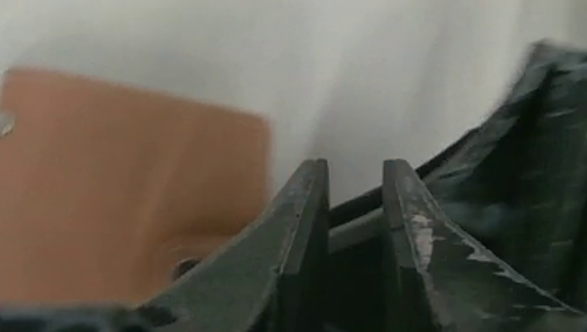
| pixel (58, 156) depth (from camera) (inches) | 8.4 |
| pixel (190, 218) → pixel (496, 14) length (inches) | 7.1 |
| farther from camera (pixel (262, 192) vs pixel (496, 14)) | pixel (496, 14) |
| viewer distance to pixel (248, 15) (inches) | 9.9 |
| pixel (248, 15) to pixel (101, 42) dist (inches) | 2.1 |
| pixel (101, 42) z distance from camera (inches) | 8.8 |
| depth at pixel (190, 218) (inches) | 8.9 |
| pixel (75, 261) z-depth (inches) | 8.3 |
